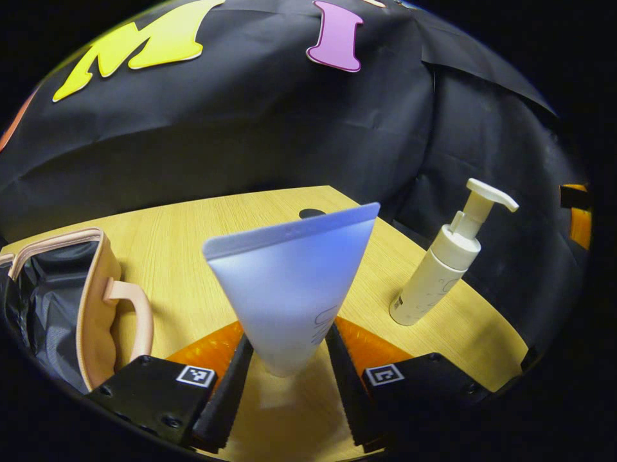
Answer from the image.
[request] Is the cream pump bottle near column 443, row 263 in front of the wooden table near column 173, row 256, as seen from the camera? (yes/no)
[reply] Yes
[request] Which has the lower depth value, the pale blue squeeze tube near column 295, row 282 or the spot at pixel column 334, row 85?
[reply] The pale blue squeeze tube near column 295, row 282 is in front.
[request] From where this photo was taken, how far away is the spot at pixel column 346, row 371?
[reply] It's 7.3 centimetres away.
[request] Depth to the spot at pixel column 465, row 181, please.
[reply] 51.9 centimetres.
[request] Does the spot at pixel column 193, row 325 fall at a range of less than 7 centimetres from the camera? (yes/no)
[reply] No
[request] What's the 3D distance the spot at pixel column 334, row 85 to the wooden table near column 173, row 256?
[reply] Looks like 50.8 centimetres.
